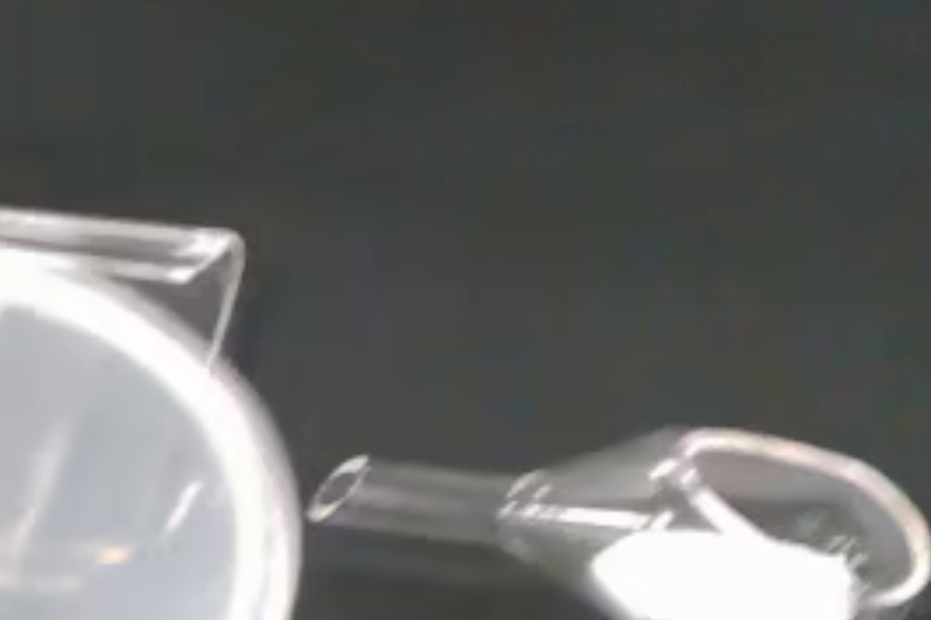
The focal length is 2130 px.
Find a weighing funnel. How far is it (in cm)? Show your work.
Location: (722, 558)
Opposite edges: (609, 617), (636, 440)
Size in pixels = √((636 − 609)² + (617 − 440)²) = 179 px
Physical size ≈ 3.2 cm
Distance from the camera = focal length × physical size ÷ size in pixels = 2130 × 3.2 ÷ 179 = 38.1 cm
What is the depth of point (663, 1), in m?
0.52
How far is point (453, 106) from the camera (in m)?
0.49
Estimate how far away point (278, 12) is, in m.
0.52
